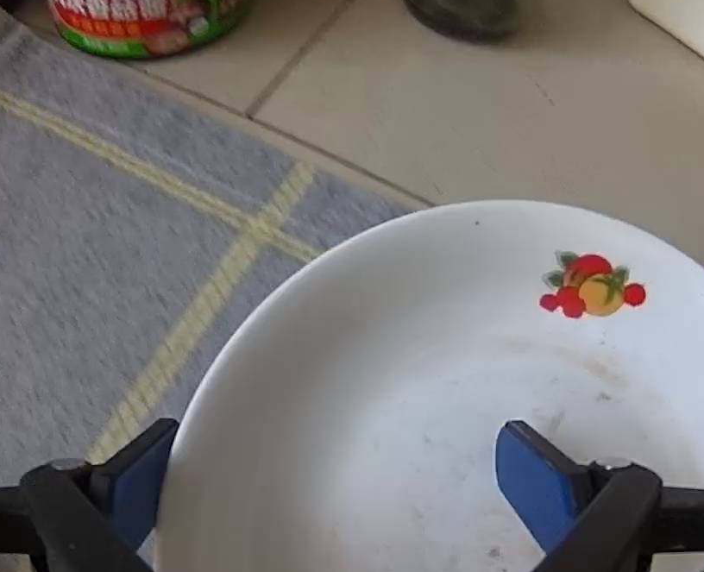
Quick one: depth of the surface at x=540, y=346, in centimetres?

16.7 centimetres

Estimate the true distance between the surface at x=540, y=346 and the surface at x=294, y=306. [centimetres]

6.9 centimetres

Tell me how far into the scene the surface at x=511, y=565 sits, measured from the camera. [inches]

5.7 inches

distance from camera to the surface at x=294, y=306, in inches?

5.6 inches

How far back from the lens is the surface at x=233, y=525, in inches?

5.2 inches

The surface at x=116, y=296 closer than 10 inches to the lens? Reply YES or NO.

YES

